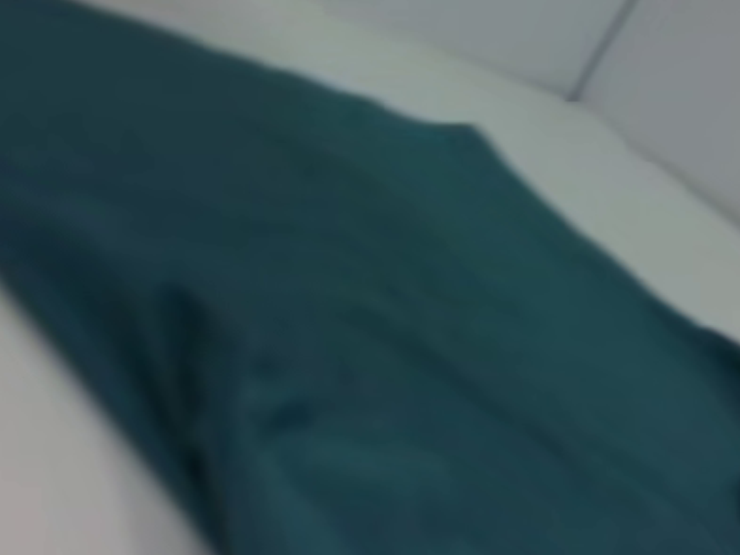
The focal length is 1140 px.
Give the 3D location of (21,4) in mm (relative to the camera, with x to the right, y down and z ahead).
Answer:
(-197, -155, 641)

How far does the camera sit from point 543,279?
0.675 m

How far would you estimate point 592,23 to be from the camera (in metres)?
1.286

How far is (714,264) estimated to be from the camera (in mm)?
951

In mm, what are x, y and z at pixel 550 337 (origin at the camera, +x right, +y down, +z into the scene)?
(92, 31, 592)

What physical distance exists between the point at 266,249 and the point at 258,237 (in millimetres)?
11

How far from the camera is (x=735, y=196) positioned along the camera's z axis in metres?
1.166

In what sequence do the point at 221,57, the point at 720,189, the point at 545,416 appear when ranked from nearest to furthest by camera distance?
the point at 545,416
the point at 221,57
the point at 720,189

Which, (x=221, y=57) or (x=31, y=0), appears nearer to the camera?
(x=31, y=0)

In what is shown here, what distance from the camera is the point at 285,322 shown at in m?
0.454

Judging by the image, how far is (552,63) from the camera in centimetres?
129.1

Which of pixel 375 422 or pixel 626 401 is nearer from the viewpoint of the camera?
pixel 375 422

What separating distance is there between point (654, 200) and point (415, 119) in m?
0.313

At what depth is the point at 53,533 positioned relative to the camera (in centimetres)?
29.2

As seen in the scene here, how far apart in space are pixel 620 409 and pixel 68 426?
30.3cm

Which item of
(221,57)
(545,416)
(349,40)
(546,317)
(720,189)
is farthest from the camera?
(720,189)

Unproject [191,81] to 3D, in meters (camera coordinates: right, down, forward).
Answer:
(-0.106, -0.117, 0.677)

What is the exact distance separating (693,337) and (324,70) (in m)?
0.346

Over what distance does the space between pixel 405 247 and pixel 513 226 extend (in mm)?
159

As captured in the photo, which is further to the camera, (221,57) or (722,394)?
(221,57)

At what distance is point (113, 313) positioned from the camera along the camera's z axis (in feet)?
1.286

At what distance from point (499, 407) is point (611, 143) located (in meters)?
0.784

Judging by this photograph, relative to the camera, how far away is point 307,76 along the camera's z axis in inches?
32.14
